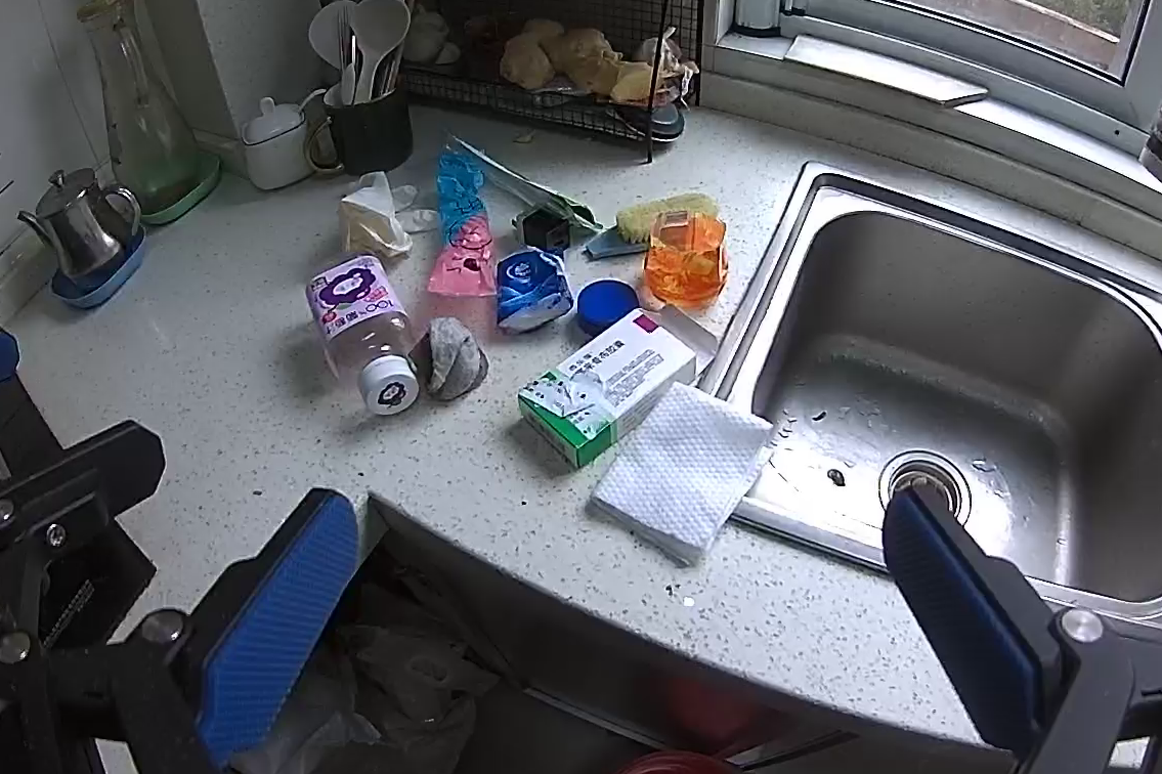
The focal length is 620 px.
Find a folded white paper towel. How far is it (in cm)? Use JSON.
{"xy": [685, 469], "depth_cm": 36.1}
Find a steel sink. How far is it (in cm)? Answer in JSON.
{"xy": [977, 351], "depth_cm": 62.3}
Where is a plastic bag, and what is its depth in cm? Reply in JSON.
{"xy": [383, 720], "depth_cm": 70.5}
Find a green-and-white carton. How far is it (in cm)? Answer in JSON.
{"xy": [608, 382], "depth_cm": 39.5}
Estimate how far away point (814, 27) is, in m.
0.671
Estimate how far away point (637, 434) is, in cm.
37.8
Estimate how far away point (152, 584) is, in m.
0.297
